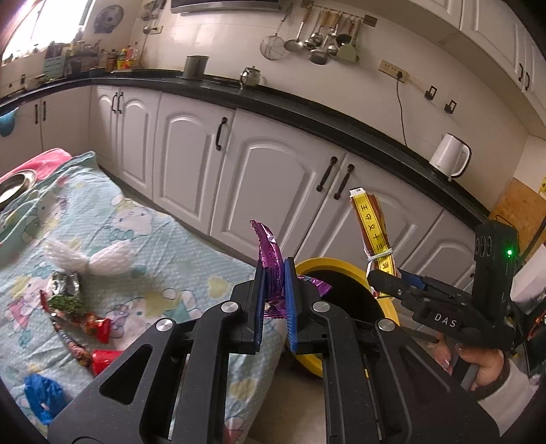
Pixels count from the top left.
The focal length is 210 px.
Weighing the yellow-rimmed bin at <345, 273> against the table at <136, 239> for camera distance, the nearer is the table.
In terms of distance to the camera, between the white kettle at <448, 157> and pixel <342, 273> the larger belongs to the white kettle at <448, 157>.
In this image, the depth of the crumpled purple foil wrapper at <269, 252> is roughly 13 cm.
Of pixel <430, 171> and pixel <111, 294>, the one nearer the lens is pixel <111, 294>.
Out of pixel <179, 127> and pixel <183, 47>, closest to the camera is pixel <179, 127>.
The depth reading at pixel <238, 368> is 18 cm.
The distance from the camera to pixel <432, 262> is 63 cm.
